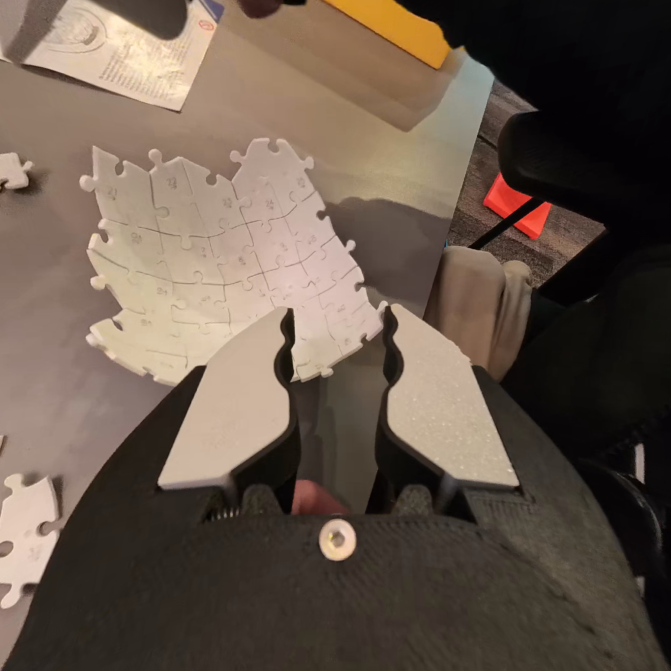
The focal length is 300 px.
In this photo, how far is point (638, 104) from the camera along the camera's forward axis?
0.165m

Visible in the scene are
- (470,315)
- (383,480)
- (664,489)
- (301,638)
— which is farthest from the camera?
(470,315)

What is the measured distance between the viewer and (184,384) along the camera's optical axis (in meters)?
0.085

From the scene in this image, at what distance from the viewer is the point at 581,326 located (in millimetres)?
183

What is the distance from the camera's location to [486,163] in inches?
57.48

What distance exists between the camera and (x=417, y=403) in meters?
0.079

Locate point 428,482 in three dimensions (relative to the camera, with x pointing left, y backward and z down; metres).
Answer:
(-0.020, -0.064, 0.031)

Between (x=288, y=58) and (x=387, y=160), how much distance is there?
0.135 m

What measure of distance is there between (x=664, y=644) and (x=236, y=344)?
0.569 ft

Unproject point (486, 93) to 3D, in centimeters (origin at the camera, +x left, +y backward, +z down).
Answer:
(-17.1, -33.2, -27.3)

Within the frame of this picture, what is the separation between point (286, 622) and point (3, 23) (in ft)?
0.720

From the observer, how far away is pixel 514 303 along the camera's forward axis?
0.792 feet

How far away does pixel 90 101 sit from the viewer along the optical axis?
0.205 m

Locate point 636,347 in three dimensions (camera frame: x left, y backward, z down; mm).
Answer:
(-150, -146, 6)

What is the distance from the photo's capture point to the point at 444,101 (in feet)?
1.006

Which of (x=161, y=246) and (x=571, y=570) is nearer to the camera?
(x=571, y=570)

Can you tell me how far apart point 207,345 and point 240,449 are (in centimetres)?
9.5

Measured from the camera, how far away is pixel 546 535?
5.3cm

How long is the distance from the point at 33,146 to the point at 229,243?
143mm

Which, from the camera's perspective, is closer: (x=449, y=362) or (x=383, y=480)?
(x=449, y=362)

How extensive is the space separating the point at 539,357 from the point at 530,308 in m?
0.074

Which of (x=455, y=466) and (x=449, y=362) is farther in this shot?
(x=449, y=362)

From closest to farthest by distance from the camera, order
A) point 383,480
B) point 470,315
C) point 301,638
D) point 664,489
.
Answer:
point 301,638 < point 664,489 < point 383,480 < point 470,315
